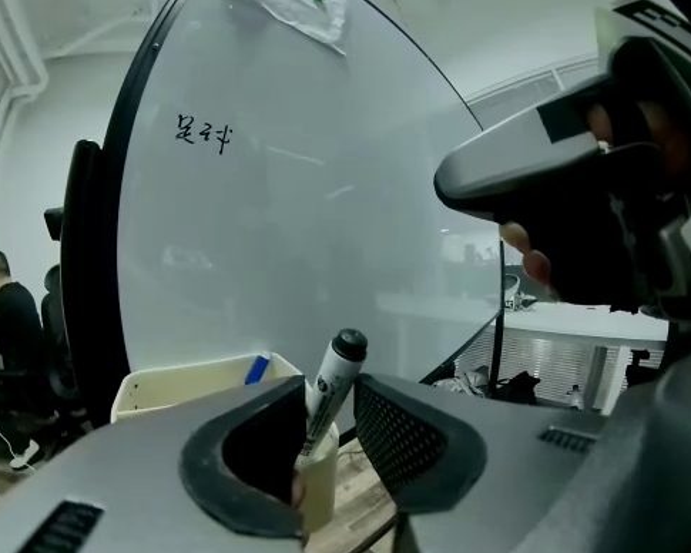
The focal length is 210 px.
The scene depth at the spot at (271, 305) is 0.183 m.
Of the two, the white-bodied whiteboard marker at (332, 388) and the spot at (207, 89), the one nearest the camera is the white-bodied whiteboard marker at (332, 388).
The range from the camera to the spot at (522, 243) is 0.094 m.
Weighing the spot at (338, 254) against the spot at (436, 93) for camera distance, the nearer is the spot at (338, 254).
The spot at (382, 116) appears at a camera distance of 0.294 m.
Along the camera's viewing axis, the spot at (251, 97) is 0.160 m out.
A string stretched from the spot at (436, 93) to the white-bodied whiteboard marker at (332, 388) would measure 0.735 m.
